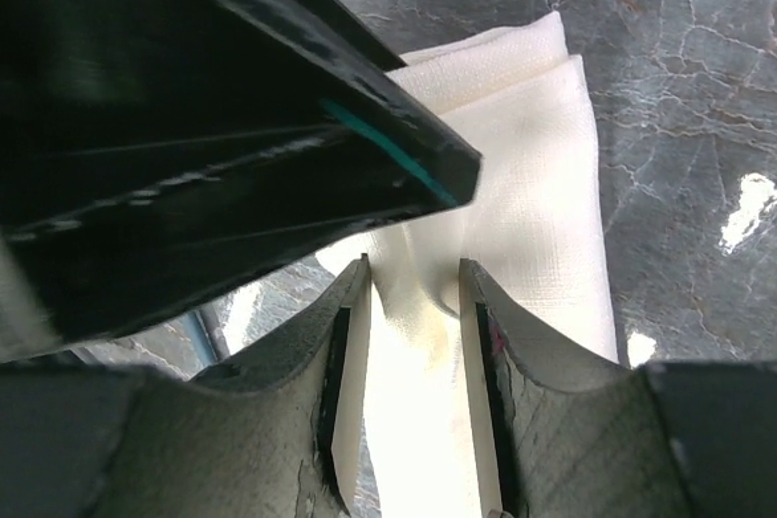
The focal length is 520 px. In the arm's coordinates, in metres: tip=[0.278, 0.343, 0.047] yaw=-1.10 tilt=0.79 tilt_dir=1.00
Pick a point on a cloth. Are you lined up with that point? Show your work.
Cloth: pixel (508, 86)
Spot straight below the gripper: (415, 273)
Gap right in the image: about 0.023 m
Gap up in the image: about 0.052 m
Image right, in the arm's axes = (cos(yaw), sin(yaw)) = (cos(-1.10), sin(-1.10)) = (0.454, -0.891)
Image up, in the arm's axes = (-sin(yaw), cos(yaw)) = (0.891, 0.454)
Move = gap right * image right + gap up * image up = 0.023 * (0.454, -0.891) + 0.052 * (0.891, 0.454) = (0.057, 0.003) m
Target = tip + move = (0.278, 0.343) + (0.057, 0.003) = (0.335, 0.346) m
Distance to move = sqrt(0.057^2 + 0.003^2) = 0.057 m
Lined up (within 0.02 m)? 0.057 >= 0.02, so no
